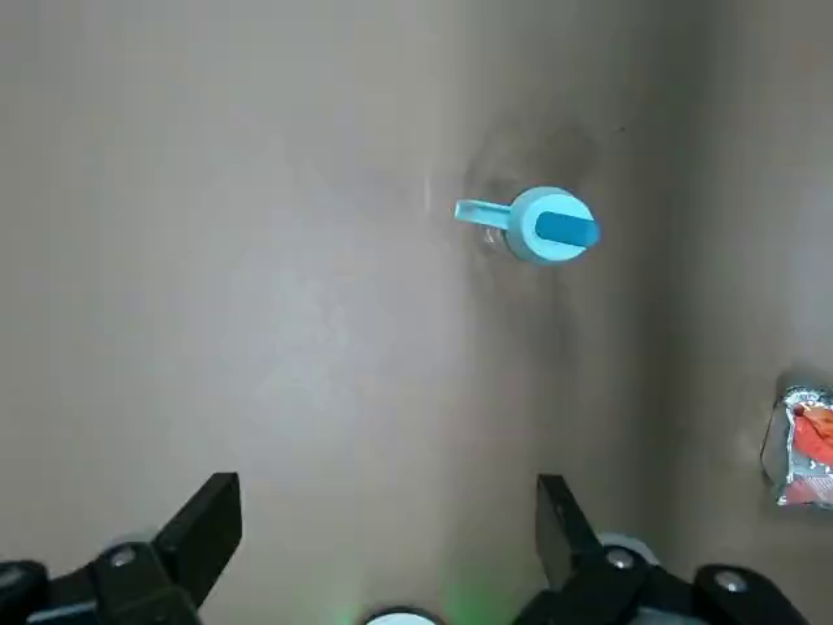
Input: How far do the arm's fingertips sit from the light blue cap at (547, 225)? No need to be exact. Tell me briefly.
Output: Around 297 millimeters to the light blue cap at (547, 225).
